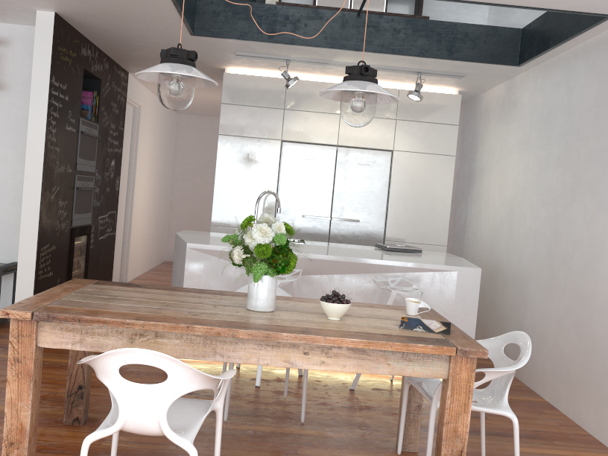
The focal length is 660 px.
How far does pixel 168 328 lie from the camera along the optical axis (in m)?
2.55

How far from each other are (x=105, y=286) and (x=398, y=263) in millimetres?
2228

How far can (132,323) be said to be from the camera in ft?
8.33

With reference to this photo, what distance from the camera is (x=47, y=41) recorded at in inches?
197

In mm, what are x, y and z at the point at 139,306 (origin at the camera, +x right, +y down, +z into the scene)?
(-708, 339, 2843)

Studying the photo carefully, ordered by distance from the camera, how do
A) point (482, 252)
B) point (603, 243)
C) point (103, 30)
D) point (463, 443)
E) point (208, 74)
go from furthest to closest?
point (208, 74) > point (482, 252) > point (103, 30) > point (603, 243) > point (463, 443)

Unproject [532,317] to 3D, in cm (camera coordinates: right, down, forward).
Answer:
(173, 68, 505)

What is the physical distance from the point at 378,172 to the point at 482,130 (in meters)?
1.14

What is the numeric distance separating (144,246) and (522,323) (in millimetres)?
5673

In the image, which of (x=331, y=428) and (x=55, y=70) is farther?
(x=55, y=70)

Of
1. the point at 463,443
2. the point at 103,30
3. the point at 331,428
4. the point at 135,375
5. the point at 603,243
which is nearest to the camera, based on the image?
the point at 463,443

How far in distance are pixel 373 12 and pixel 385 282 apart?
86.5 inches

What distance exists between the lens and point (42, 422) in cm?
338

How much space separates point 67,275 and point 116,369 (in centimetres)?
389

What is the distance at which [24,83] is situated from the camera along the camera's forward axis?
18.1 ft

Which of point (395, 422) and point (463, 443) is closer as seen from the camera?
point (463, 443)

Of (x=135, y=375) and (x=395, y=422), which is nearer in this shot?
(x=395, y=422)

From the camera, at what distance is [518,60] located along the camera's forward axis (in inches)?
213

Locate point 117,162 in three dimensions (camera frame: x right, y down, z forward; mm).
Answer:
(-2069, -731, 7286)

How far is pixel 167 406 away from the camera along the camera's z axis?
7.49 feet

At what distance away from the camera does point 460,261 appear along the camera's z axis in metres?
5.08

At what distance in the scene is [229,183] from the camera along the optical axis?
660 centimetres

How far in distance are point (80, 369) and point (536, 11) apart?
403 cm
